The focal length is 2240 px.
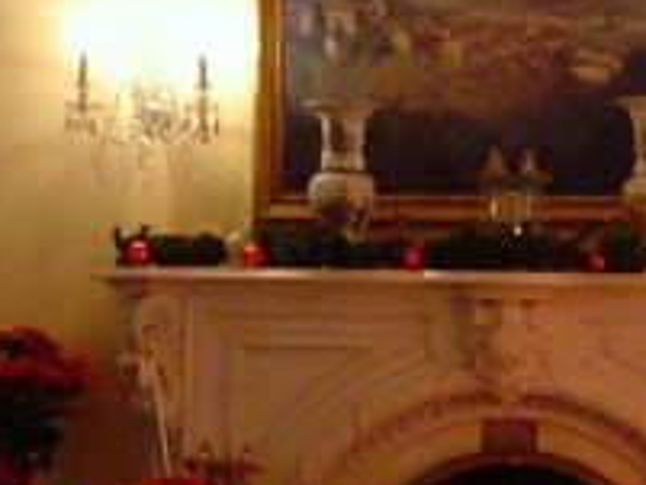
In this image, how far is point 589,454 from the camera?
639cm

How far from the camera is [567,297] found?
6336 millimetres

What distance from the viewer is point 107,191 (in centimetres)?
673

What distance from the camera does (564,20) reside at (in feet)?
21.6

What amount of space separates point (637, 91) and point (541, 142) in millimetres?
320

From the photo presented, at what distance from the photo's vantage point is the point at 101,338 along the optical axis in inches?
266

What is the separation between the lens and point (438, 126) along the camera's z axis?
6.63 m

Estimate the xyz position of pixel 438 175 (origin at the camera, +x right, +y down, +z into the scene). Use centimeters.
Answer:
(34, -20, 663)

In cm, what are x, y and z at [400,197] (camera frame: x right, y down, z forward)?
(23, -13, 663)

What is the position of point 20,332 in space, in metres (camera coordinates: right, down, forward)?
(-0.87, 0.26, 6.50)

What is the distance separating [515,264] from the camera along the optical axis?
6.27 m

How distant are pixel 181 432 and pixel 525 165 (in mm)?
1256

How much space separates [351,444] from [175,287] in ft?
2.22

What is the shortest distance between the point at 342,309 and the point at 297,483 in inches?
20.2

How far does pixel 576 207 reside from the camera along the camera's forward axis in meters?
6.56

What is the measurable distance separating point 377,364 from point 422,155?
0.66 metres

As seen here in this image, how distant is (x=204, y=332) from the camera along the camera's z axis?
6.46 meters

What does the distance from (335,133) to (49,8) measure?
3.22 feet
